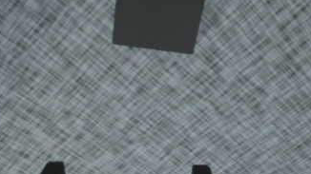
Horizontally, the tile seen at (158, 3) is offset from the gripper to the right.
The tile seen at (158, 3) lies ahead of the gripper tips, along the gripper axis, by 11 centimetres.
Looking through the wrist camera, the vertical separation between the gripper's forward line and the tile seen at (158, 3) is 4 centimetres up.
